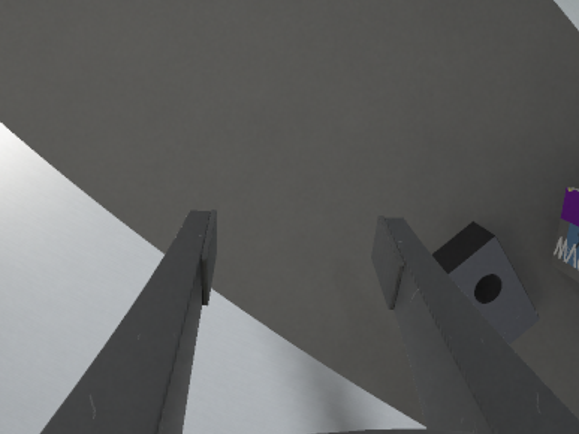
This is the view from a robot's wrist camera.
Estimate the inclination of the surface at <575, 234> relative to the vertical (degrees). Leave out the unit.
0

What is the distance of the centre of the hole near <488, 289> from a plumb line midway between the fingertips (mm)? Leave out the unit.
145

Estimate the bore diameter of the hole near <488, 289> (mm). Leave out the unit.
18

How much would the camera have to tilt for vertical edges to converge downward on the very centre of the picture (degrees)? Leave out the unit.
17

